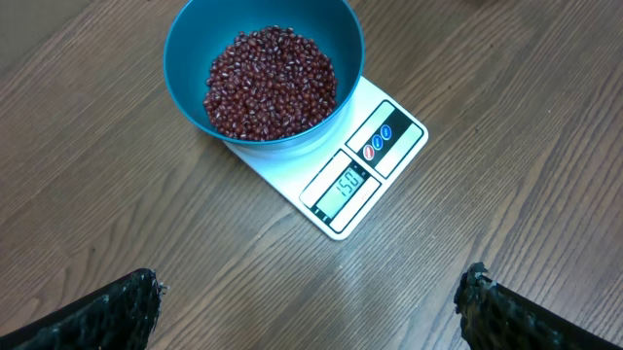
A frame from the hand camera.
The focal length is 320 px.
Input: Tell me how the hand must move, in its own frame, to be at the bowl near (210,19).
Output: Left: 9.6 centimetres, up: 7.4 centimetres, forward: 26.0 centimetres
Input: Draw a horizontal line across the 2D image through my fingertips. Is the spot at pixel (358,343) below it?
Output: Yes
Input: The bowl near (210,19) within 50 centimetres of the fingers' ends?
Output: Yes
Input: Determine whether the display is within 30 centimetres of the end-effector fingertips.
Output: Yes
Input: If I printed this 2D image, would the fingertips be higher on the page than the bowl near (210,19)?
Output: No
